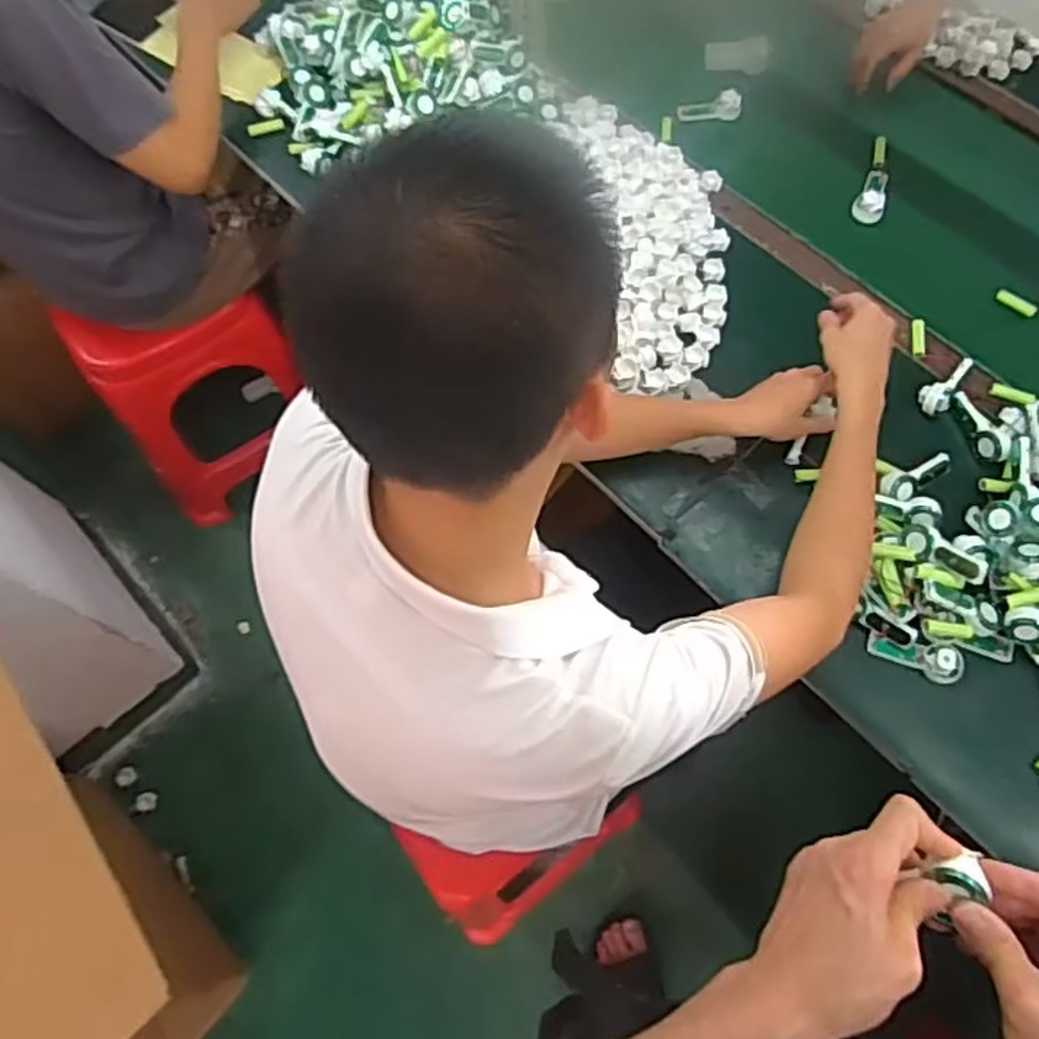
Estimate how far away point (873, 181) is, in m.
1.145
